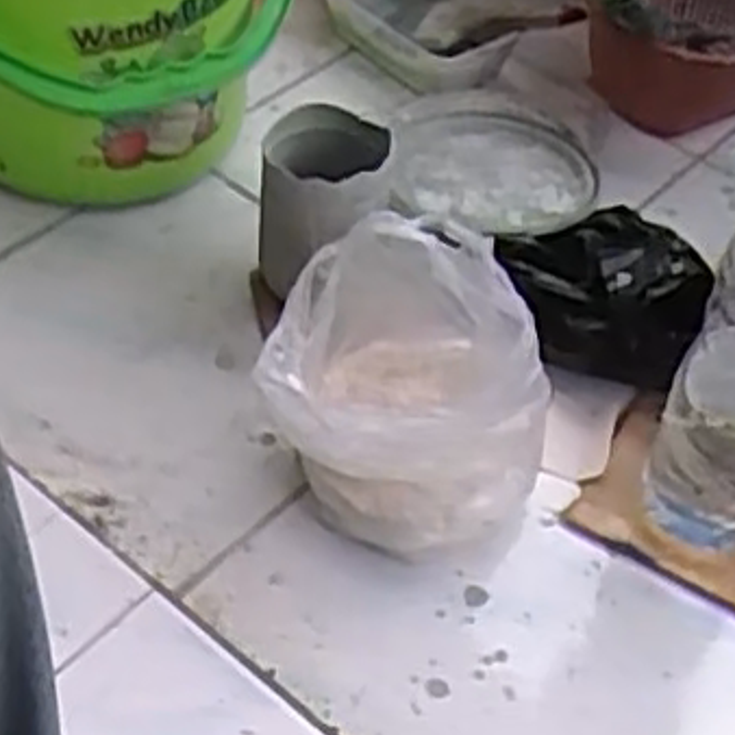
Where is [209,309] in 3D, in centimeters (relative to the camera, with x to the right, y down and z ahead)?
(-11.4, -4.2, 96.9)

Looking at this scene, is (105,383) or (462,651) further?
(105,383)

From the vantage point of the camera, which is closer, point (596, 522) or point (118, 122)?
point (596, 522)

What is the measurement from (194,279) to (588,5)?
44.8 centimetres

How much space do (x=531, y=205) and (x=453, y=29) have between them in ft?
0.965

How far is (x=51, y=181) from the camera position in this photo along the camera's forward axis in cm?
104.5

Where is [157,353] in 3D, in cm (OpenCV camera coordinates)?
(-14.8, -1.0, 95.1)

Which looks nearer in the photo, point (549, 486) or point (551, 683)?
point (551, 683)

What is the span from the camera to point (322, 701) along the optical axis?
757 millimetres

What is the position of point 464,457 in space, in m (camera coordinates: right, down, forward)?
(0.056, 0.052, 0.782)

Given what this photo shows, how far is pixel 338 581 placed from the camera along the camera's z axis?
82.3cm

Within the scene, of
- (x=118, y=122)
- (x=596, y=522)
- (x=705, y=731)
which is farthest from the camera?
(x=118, y=122)

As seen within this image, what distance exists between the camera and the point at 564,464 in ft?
3.052

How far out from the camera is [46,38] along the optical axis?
0.914 m

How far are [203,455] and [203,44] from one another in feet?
1.026

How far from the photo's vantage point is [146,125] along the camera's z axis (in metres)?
0.992

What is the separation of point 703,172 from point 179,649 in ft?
2.052

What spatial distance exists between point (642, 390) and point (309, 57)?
476mm

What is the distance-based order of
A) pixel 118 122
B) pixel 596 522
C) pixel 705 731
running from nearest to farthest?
1. pixel 705 731
2. pixel 596 522
3. pixel 118 122

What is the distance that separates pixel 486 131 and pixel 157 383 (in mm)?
401

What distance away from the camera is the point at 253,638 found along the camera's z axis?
0.789 meters

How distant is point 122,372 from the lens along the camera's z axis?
93.9 centimetres

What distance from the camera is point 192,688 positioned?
74.9cm
